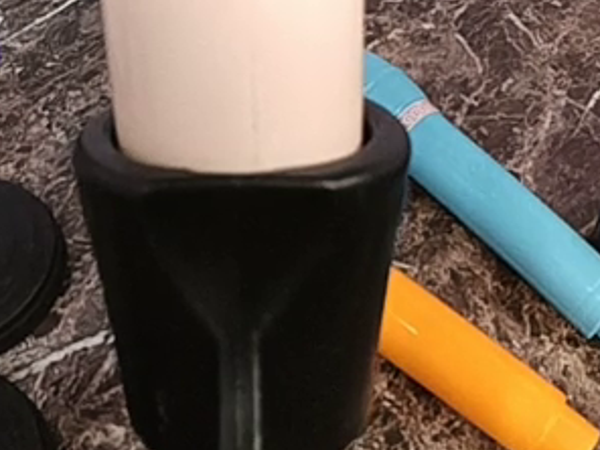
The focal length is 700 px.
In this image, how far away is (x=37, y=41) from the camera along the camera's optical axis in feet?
1.455

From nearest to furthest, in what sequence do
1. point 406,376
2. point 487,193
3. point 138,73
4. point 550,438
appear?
point 138,73 → point 550,438 → point 406,376 → point 487,193

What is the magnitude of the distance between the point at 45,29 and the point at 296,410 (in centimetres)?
44.0

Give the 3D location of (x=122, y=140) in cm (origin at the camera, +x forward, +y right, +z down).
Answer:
(7.9, -2.1, -1.0)

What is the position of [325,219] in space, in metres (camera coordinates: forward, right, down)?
(0.072, 0.003, -0.001)

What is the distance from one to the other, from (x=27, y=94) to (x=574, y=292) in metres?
0.334

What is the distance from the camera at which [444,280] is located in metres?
0.324

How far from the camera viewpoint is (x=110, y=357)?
0.970 ft

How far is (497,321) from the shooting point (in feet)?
1.016

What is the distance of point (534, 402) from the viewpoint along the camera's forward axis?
0.835ft

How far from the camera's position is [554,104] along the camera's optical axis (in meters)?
0.403

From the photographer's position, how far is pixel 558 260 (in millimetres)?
297

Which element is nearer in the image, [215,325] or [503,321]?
[215,325]

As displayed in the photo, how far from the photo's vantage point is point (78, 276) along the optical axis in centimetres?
32.4

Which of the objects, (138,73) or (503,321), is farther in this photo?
(503,321)

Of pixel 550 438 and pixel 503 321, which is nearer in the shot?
pixel 550 438

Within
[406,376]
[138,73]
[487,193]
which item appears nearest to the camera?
[138,73]

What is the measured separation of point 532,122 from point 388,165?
1.132ft

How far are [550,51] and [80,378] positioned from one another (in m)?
0.353

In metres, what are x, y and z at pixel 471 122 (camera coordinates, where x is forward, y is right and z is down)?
(0.392, 0.099, -0.058)

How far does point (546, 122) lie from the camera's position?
39.3 cm

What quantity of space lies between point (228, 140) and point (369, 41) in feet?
1.270
